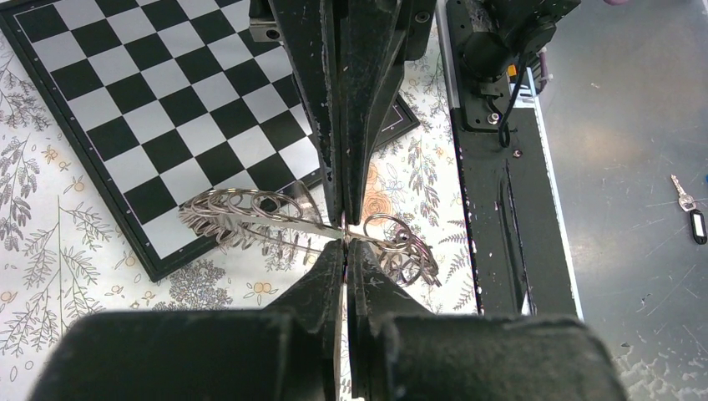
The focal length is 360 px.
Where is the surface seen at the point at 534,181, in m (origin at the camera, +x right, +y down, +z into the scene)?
(0.224, -0.028, 0.448)

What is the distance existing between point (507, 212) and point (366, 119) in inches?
14.16

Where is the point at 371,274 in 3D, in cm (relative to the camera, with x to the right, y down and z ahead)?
(0.4, 2.0, 10.2)

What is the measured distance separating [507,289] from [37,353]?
1.485 feet

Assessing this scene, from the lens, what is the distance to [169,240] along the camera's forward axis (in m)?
0.325

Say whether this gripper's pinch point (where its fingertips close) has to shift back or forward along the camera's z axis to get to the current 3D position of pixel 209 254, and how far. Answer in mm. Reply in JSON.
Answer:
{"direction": "forward", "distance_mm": 199}

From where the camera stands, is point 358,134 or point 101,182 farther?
point 101,182

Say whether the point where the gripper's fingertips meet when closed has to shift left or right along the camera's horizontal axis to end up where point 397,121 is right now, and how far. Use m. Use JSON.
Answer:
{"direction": "right", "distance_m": 0.050}

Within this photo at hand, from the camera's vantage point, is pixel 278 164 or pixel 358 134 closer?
pixel 358 134

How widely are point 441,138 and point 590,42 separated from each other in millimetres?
317

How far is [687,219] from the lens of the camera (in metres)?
0.485

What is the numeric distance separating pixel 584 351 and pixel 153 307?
369 mm

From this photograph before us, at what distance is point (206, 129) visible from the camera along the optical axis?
0.359m

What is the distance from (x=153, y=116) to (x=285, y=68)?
0.475ft

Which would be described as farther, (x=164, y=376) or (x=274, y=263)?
(x=274, y=263)

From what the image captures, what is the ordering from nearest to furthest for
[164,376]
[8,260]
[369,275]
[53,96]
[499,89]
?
[164,376] < [369,275] < [8,260] < [53,96] < [499,89]

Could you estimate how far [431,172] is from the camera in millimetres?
423

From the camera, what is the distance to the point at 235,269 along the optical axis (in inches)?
13.78

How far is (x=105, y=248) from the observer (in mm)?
331

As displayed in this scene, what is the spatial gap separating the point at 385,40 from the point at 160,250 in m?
0.296

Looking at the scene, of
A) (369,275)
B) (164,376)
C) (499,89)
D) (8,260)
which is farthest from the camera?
(499,89)

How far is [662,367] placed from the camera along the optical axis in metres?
0.418

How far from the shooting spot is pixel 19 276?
12.24 inches

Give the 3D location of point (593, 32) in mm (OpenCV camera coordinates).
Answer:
(365, -263, 545)

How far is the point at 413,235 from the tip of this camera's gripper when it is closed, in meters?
0.256

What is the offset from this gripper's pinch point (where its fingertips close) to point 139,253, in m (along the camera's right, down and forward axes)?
(-0.190, 0.025, 0.166)

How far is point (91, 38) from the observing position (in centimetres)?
35.9
